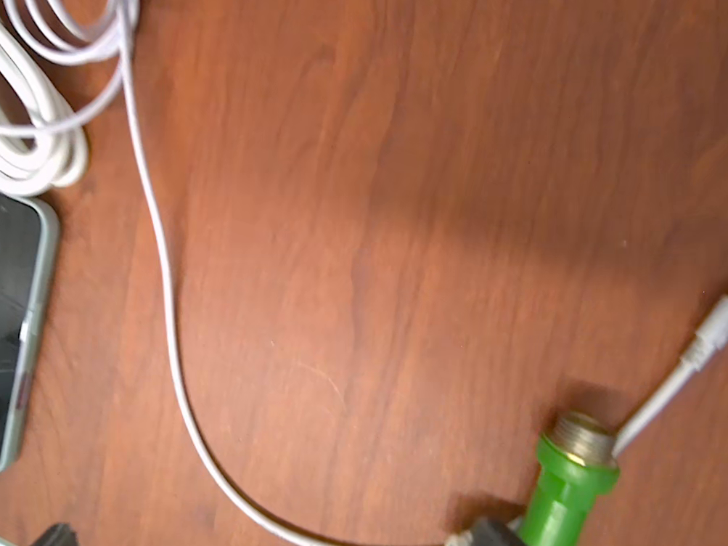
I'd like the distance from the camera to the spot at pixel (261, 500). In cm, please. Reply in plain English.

Maybe 23.9 cm.

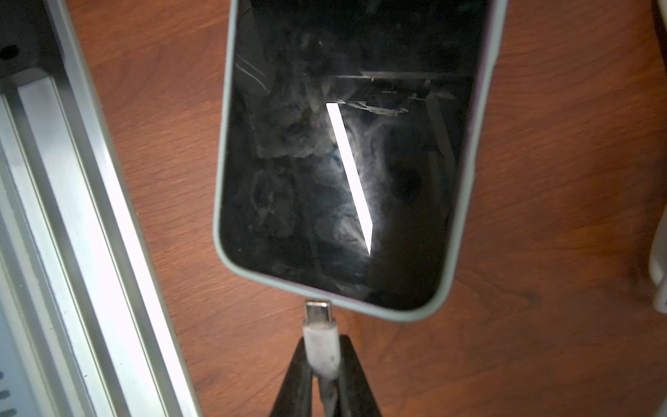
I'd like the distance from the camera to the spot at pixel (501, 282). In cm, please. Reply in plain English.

Maybe 14.9 cm.

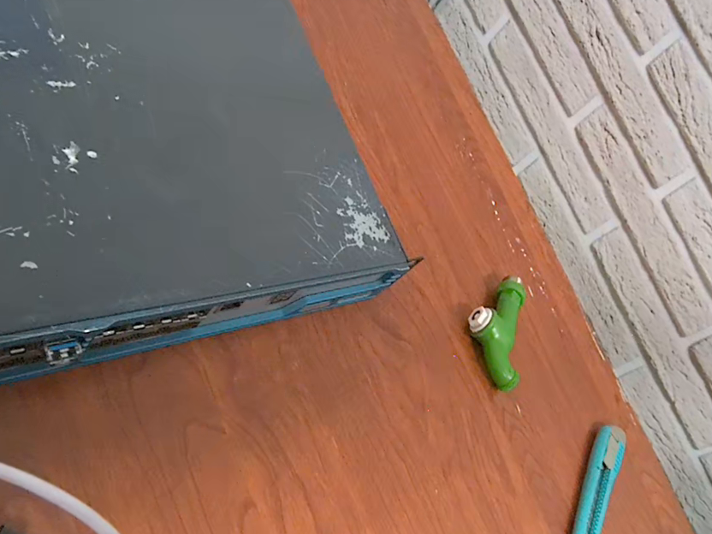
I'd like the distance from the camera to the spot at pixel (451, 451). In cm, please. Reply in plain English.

Maybe 40.1 cm.

